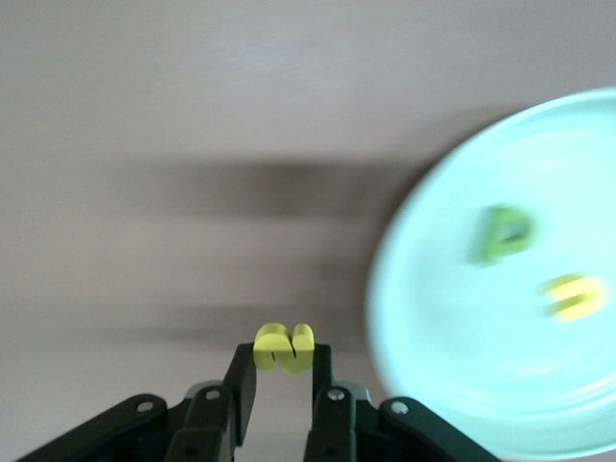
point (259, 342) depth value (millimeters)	147
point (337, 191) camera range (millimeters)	192
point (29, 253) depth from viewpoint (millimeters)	204
